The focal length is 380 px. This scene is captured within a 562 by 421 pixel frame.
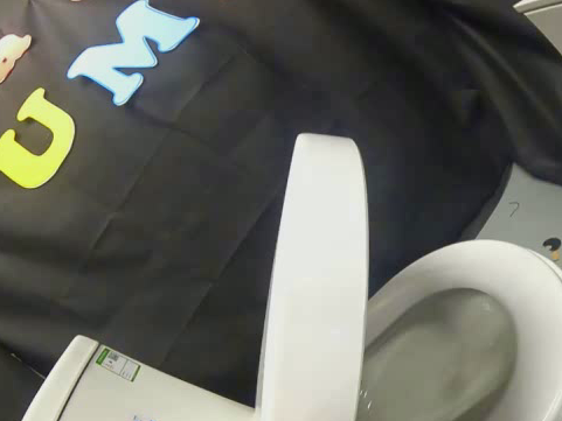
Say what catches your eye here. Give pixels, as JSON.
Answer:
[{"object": "toilet lid", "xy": [314, 322]}]

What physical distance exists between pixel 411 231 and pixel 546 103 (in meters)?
0.623

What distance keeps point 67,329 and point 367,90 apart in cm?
124.7

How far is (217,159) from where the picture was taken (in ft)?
3.534

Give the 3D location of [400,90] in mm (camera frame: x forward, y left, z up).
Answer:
(1090, -343, 451)

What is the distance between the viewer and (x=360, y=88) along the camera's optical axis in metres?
1.084

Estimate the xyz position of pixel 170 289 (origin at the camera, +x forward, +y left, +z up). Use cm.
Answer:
(108.9, 34.4, -25.7)

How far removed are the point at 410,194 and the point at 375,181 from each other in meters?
0.124

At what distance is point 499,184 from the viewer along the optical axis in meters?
1.141

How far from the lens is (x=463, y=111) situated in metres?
1.071

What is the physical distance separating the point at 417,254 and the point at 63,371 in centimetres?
105.3

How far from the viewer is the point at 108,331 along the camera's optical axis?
1056 millimetres

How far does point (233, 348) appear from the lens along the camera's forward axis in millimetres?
1126

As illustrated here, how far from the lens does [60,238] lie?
103.2 centimetres

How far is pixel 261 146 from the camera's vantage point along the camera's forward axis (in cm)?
108.4
